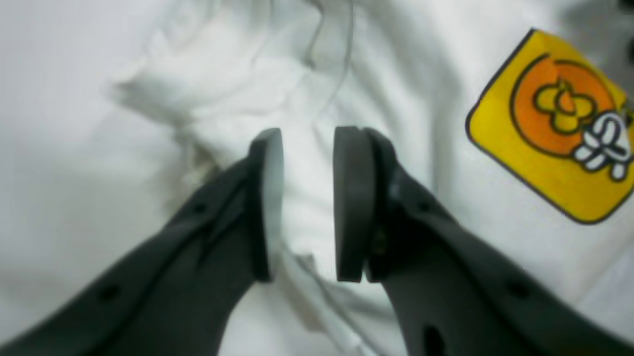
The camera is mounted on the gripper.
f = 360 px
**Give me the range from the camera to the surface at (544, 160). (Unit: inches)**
7.0in

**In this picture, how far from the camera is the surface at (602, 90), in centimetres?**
17.5cm

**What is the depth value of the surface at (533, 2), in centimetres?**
19.0cm

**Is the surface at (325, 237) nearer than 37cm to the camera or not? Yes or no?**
yes

